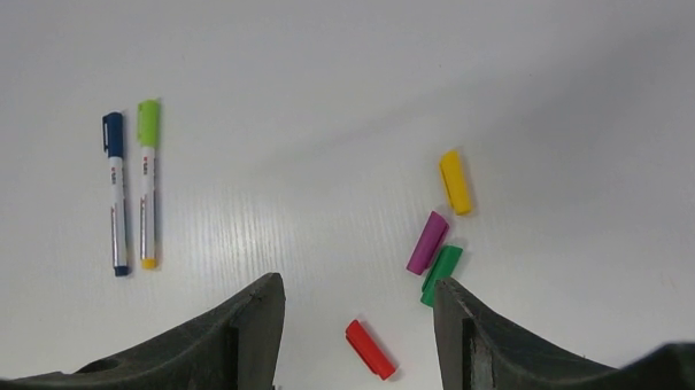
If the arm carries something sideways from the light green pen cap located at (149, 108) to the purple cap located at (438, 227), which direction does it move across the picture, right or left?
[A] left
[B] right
B

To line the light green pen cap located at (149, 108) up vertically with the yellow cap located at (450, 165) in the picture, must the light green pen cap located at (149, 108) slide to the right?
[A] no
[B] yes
B

